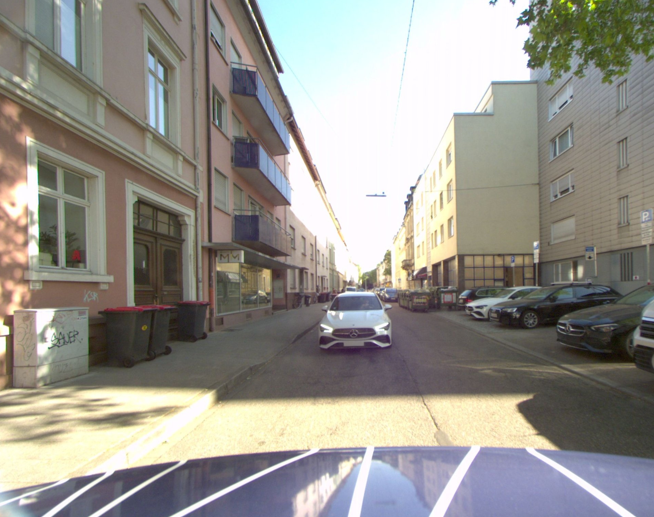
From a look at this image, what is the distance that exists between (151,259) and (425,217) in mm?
29715

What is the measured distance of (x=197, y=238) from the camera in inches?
383

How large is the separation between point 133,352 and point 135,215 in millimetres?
3388

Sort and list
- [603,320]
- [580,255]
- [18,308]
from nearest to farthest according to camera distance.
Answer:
[18,308], [603,320], [580,255]

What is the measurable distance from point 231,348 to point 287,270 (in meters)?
11.3

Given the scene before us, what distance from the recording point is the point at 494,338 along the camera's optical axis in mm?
8934

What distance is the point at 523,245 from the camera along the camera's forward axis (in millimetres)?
20561

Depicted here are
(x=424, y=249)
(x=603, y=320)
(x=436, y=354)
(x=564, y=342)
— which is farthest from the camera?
(x=424, y=249)

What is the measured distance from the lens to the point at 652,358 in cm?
335

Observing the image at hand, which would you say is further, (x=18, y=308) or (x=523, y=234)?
(x=523, y=234)

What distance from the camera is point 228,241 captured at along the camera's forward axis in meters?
12.0

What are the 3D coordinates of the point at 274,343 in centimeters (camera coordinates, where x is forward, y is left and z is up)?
(920, 146, -251)

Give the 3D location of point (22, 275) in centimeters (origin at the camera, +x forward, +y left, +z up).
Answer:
(527, 438, -29)

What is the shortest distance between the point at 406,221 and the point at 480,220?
1099 inches

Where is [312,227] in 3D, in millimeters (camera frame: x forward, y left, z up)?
(30533, 1061, 2809)

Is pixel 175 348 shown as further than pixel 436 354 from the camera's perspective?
Yes

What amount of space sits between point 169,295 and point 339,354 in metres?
4.91

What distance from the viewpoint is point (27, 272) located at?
530 cm

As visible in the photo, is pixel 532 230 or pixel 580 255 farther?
pixel 532 230

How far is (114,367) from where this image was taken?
584cm

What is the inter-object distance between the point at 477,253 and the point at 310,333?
14.9 metres

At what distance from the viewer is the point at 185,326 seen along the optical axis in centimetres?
843

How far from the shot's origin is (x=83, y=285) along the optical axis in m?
6.08
